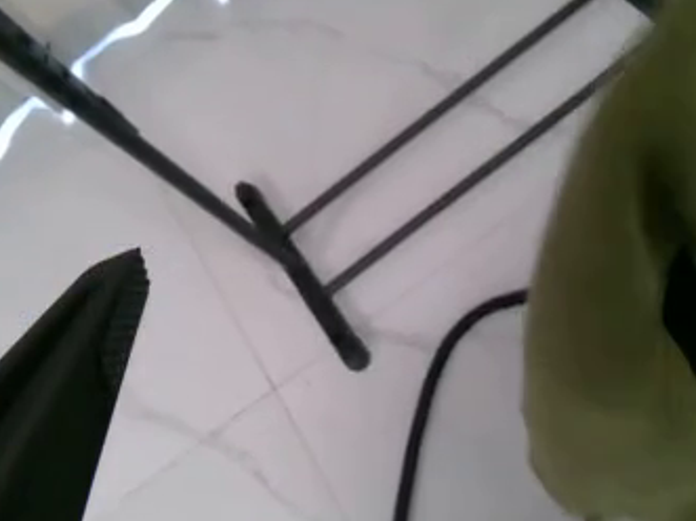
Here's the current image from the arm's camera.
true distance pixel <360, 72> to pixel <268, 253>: 0.41 meters
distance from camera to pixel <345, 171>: 1.20 meters
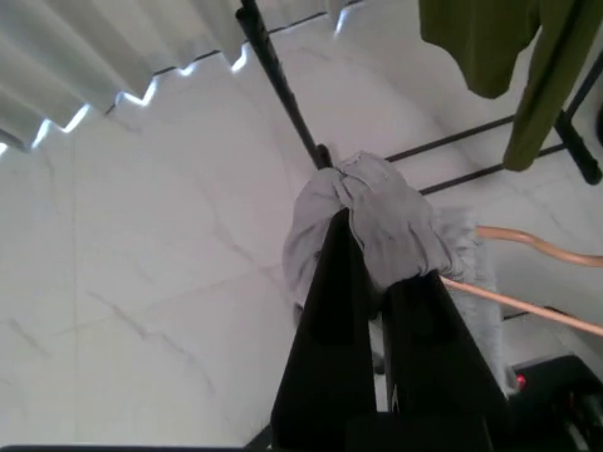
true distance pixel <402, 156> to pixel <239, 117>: 0.60 meters
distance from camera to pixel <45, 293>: 1.43 meters
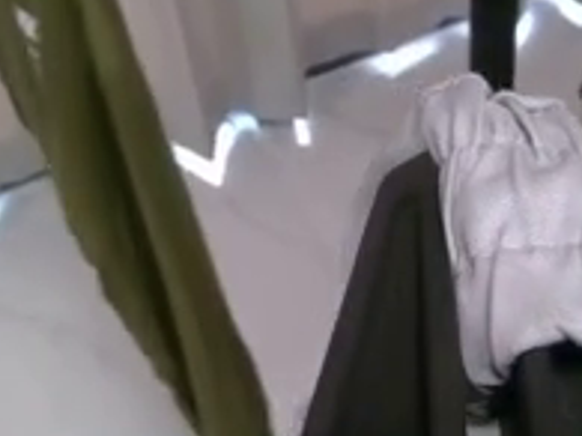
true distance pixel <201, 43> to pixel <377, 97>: 0.35 meters
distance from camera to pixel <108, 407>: 1.34 meters
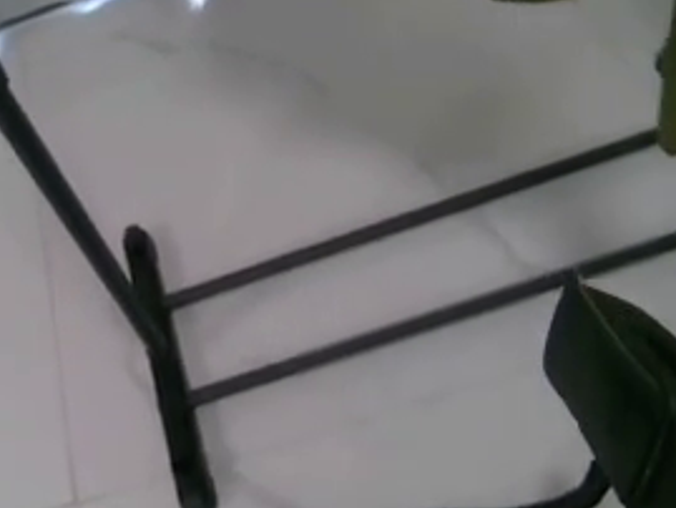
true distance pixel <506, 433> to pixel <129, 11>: 0.92 meters
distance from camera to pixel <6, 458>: 0.92 meters
